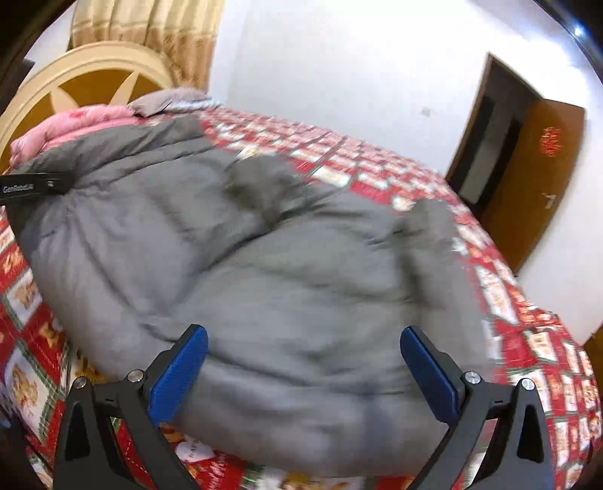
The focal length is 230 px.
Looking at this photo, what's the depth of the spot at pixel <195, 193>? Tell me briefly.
0.21 m or so.
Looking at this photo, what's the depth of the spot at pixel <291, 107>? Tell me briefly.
1.92 m or so.
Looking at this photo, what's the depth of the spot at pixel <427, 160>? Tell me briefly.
1.91 m or so.
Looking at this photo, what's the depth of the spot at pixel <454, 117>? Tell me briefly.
1.56 m or so.
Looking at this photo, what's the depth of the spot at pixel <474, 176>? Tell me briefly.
2.97 m or so.
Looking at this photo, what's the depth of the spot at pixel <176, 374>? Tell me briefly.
0.07 m or so.
